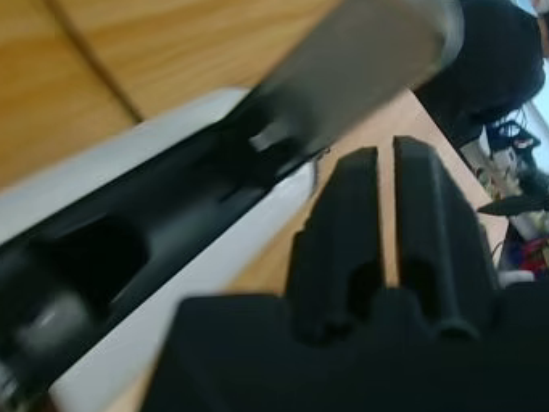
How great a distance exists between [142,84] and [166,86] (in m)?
0.029

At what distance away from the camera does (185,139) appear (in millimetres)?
267

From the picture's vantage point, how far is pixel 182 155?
0.254 meters

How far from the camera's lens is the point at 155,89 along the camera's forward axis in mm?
556

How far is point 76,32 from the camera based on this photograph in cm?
52.3

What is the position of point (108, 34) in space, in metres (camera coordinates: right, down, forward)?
(-0.172, -0.182, 0.548)

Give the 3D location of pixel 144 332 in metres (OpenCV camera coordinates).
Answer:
(-0.053, 0.053, 0.218)

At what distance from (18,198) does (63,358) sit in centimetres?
7.0

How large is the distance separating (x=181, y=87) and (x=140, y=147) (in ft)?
1.115

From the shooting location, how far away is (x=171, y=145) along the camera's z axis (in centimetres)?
26.1

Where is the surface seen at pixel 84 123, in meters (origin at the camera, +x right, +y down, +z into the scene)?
(-0.173, -0.078, 0.489)

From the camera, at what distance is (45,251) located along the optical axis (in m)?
0.203

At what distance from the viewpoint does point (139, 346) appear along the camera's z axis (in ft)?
0.709

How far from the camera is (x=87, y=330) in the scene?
0.200 m

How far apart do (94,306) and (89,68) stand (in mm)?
376

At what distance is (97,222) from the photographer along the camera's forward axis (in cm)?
21.7
